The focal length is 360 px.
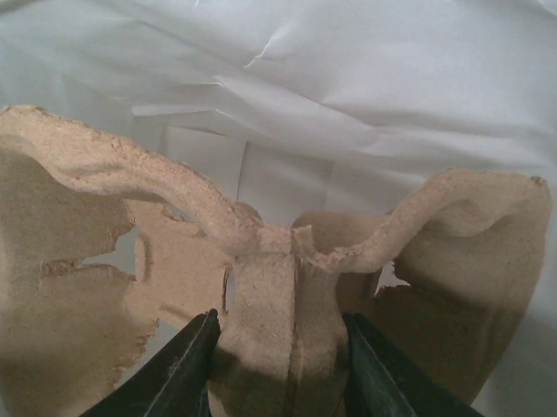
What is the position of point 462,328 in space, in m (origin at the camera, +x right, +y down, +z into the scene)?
(0.059, 0.038, 0.114)

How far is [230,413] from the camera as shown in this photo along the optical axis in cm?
7.9

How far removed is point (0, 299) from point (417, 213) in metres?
0.13

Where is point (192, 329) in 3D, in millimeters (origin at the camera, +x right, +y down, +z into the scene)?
(-20, 28, 83)

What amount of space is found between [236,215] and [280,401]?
0.137 ft

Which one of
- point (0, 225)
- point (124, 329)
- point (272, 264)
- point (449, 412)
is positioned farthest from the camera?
point (124, 329)

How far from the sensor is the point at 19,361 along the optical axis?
118 mm

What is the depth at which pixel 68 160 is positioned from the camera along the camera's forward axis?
82 mm

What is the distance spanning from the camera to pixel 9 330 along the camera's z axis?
0.12 metres

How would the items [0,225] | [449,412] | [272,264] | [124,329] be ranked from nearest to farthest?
1. [449,412]
2. [272,264]
3. [0,225]
4. [124,329]

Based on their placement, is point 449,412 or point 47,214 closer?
point 449,412

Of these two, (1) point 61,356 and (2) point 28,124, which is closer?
(2) point 28,124

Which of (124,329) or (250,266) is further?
(124,329)

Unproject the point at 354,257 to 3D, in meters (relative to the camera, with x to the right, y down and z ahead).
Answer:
(0.018, 0.011, 0.084)

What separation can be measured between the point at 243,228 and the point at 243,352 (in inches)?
1.14

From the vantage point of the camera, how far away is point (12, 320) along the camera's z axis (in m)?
0.12

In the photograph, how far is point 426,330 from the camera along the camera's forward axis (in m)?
0.12

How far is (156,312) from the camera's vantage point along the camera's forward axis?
0.13 meters

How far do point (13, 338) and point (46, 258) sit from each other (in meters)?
0.03

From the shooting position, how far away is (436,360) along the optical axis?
0.12 metres

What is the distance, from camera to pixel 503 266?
0.11 m

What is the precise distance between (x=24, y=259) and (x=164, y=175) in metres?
0.08

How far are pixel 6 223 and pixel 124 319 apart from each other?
53 millimetres
